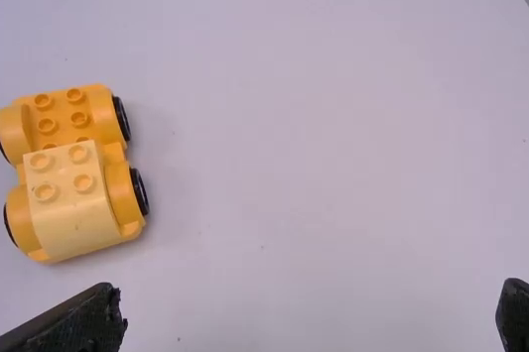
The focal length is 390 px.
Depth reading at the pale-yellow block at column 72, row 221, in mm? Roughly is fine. 177 millimetres.
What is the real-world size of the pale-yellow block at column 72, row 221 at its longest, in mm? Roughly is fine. 52 millimetres.
